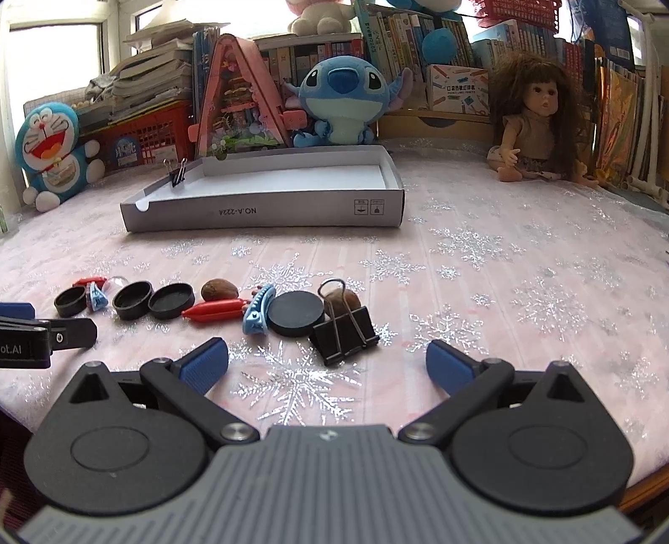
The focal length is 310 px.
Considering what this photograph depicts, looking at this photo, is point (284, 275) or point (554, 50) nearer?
point (284, 275)

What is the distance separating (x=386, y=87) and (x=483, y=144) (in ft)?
0.734

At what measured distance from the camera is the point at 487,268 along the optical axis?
22.3 cm

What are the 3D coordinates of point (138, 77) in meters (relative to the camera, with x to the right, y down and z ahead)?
(-0.420, -0.416, 0.478)

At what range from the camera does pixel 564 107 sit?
1.212 ft

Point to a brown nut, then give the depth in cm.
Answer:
(343, 298), 17.1 cm

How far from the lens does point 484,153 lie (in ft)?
1.684

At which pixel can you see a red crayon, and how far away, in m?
(214, 310), 0.179 m

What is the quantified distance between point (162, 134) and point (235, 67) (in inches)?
10.02

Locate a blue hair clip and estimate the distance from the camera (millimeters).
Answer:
[257,312], 171 millimeters

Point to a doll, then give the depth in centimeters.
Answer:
(534, 124), 41.0 centimeters

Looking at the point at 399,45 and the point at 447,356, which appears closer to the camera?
the point at 447,356

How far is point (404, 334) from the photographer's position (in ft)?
0.567

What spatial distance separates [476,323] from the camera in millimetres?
175

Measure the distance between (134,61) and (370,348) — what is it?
2.352 feet

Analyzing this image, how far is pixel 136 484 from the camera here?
3.6cm

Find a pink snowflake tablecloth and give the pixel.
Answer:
(481, 259)

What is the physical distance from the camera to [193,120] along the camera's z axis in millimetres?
562

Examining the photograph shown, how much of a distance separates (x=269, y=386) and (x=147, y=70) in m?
0.683

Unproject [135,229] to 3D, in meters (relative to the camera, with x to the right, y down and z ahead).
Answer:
(-0.221, -0.047, 0.296)

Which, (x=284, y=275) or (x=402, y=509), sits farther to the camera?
(x=284, y=275)

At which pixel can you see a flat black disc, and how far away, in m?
[296,313], 0.178 m

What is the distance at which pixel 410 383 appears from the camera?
0.144 m
